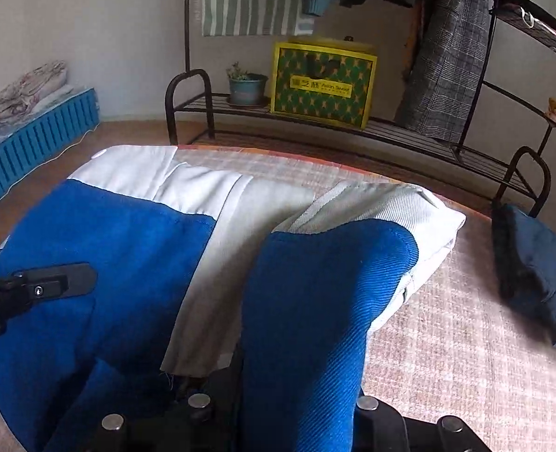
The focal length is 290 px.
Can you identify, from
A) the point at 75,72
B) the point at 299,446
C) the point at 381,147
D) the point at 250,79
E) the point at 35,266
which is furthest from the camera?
the point at 75,72

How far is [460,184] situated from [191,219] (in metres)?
1.417

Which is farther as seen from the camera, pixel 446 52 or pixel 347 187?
pixel 446 52

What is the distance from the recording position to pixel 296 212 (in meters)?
0.171

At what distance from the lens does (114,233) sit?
0.493ft

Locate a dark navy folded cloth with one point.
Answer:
(550, 274)

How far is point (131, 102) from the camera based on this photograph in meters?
1.630

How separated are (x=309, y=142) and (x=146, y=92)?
3.633 ft

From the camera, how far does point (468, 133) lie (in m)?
1.136

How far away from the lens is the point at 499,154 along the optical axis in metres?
1.094

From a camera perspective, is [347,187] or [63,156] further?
[63,156]

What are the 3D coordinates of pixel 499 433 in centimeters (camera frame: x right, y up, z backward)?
(22.7, -19.4, -16.5)

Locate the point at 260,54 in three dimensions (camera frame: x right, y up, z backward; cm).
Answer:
(-8.3, 82.1, -119.2)

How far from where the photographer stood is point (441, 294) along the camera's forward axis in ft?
1.013

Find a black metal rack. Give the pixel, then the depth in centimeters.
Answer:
(202, 101), 118.6 centimeters

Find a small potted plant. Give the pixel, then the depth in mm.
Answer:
(246,85), 995 mm

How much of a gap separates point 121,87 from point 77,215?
6.330ft

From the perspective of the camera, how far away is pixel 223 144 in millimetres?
1278

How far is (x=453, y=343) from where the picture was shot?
0.252 meters

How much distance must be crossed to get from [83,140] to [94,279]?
1938 mm
